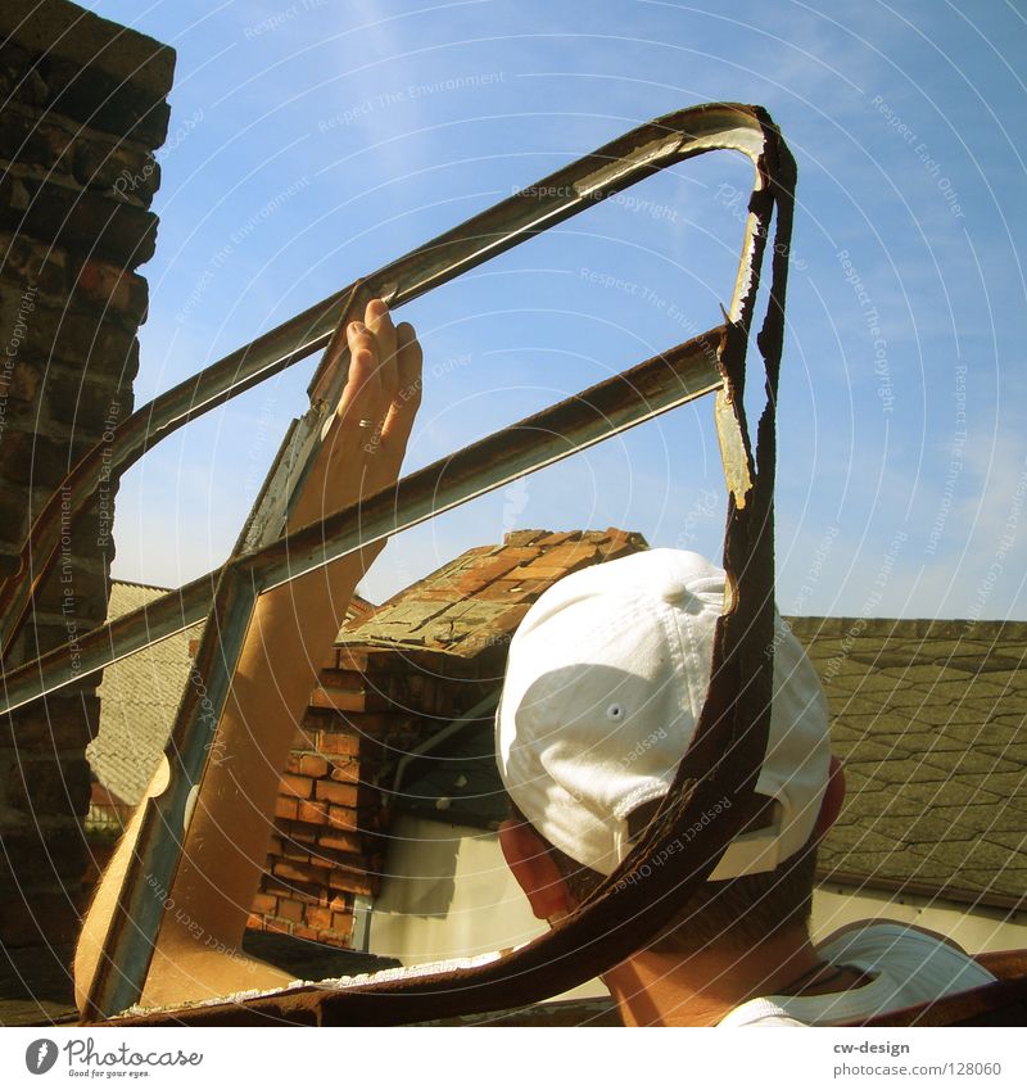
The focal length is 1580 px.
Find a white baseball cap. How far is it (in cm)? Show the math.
Location: (645, 710)
Endpoints: (511, 648), (822, 792)
Apparent span = √((822 − 511)² + (792 − 648)²) = 343 px
Physical span ≈ 19.0 cm
Distance = focal length × physical span / apparent span = 1580 × 19.0 / 343 = 87.5 cm
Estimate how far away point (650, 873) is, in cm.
75.5
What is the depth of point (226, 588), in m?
0.888
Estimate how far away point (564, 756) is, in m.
0.876
